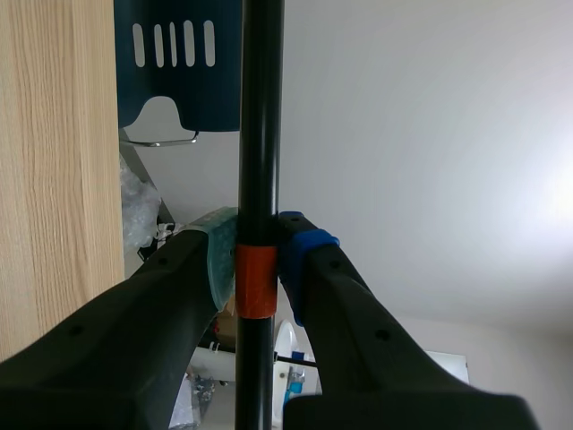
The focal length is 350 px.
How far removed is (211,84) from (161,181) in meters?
0.855

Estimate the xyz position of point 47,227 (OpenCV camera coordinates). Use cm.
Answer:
(-27.8, 1.7, 39.4)

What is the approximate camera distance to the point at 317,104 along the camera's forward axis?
3.843 feet

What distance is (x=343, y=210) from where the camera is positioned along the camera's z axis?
155.4cm

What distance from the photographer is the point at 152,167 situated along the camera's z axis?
5.131ft

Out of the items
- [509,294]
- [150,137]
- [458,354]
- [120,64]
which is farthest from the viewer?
[458,354]

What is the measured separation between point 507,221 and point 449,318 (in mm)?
920

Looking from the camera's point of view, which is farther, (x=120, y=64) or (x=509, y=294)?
(x=509, y=294)

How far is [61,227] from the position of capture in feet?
1.352

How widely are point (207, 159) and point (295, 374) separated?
1390 millimetres

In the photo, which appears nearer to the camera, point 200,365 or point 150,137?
point 150,137

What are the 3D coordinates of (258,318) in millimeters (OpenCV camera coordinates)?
(-11, 35, 116)

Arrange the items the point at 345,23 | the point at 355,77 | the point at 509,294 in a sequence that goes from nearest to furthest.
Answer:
the point at 345,23, the point at 355,77, the point at 509,294

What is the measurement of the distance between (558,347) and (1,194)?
2.629m

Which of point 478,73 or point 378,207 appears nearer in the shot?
point 478,73

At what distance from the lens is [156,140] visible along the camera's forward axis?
53.99 inches

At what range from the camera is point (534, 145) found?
1.137 metres

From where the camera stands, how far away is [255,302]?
11.5 cm

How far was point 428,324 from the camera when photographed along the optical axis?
2170mm

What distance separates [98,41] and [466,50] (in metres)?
0.930

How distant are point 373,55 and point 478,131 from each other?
1.421 feet

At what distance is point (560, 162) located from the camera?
1.163m

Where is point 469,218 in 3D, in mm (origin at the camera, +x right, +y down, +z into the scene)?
(731, 20, 1436)
